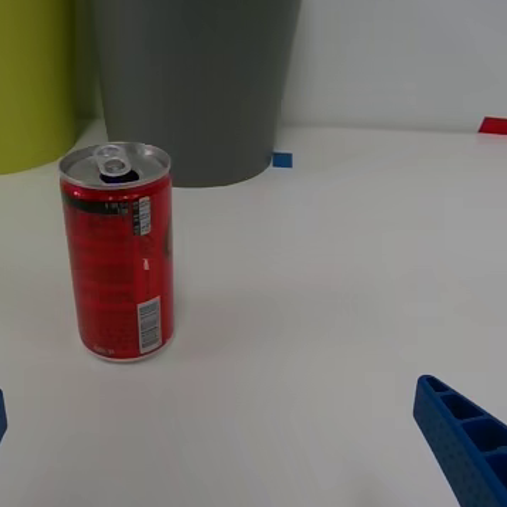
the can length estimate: 0.111 m
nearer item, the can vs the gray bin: the can
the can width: 0.049 m
